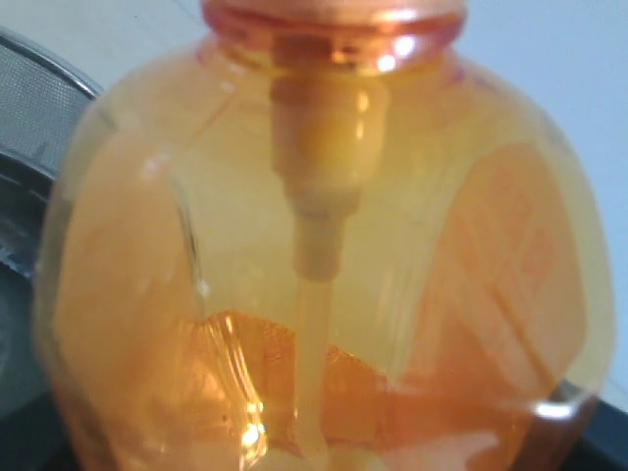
How far off is the surface at (434, 81) from whoever took this picture?
a) 32.2 centimeters
b) 105.0 centimeters
c) 58.2 centimeters
a
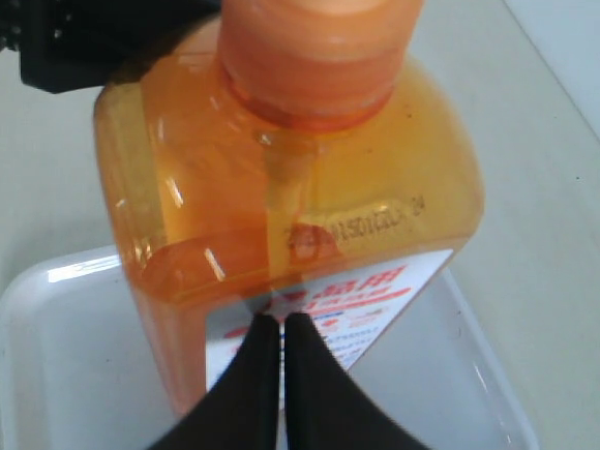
How far off is the tray near (49, 379) from whoever took this picture?
a) 71.2 centimeters
b) 43.8 centimeters
c) 27.0 centimeters
d) 115.6 centimeters
c
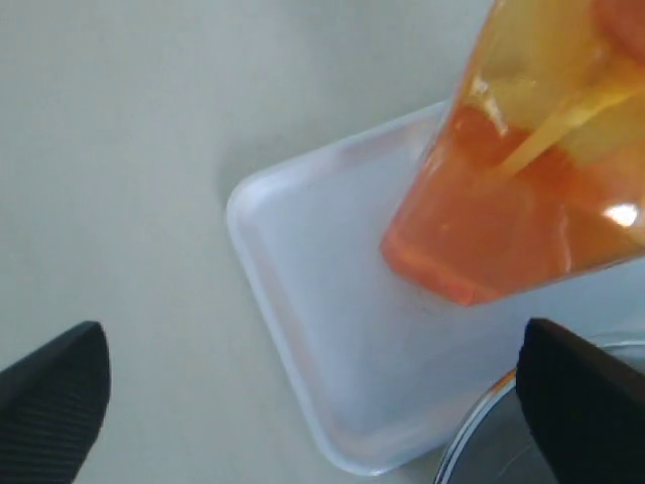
How far off is the white tray near (333, 292) from whoever took this picture?
a) 31.3 centimeters
b) 127.5 centimeters
c) 63.2 centimeters
a
